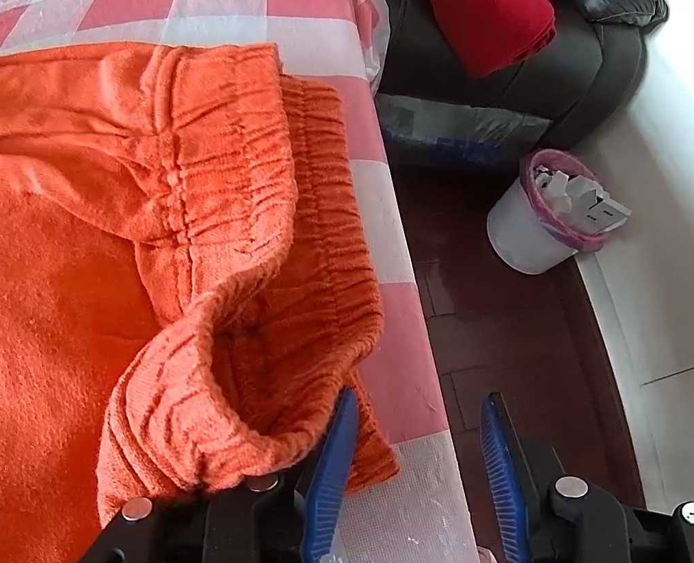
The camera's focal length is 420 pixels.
the spot at pixel [212, 395] distance from lens (cm): 8.0
3D dist the spot at pixel [641, 295] to the spot at pixel [212, 395] (cm): 95.7
the spot at pixel [229, 459] range from camera (cm): 7.6
lens-to-spot at pixel [130, 344] distance (cm): 10.7
3D dist the spot at pixel [130, 344] to the spot at pixel [687, 165] (cm): 92.0
